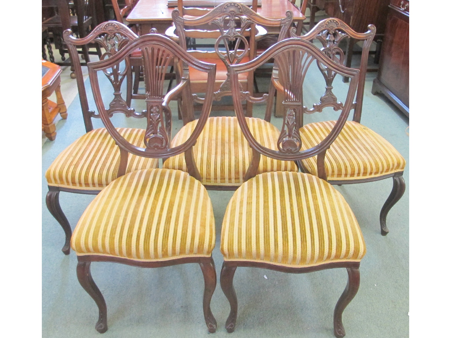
[request] Camera-wise, the point at (374, 188) or the carved splat at (231, 38), which is closer?
1: the carved splat at (231, 38)
2: the point at (374, 188)
[reply] 1
[request] So how far away from us is the carved chair back at (154, 97) in this picture?
1: 0.8 m
2: 1.5 m
[reply] 2
[request] Judging from the image, how far is the carved chair back at (154, 97) from the point at (374, 188)?
1: 1.4 m
2: 1.9 m
3: 0.7 m
4: 1.0 m
[reply] 1
[request] Work out how far the point at (103, 144) is from the camera's viewpoint.
1: 3.9 m
2: 1.8 m
[reply] 2
[request] If I'm looking through this camera, how far away is the carved leg foot at (209, 293)?
1: 2.4 m
2: 1.5 m
[reply] 2
[request] distance camera the carved fan motif at (156, 98)
1: 1.5 m
2: 0.8 m
3: 3.0 m
[reply] 1
[request] How far does the camera sit from the point at (262, 236)?
1: 2.6 m
2: 5.0 m
3: 1.4 m
[reply] 3
[request] How much distance separates the camera from the point at (253, 273)?
1: 4.0 m
2: 1.8 m
[reply] 2
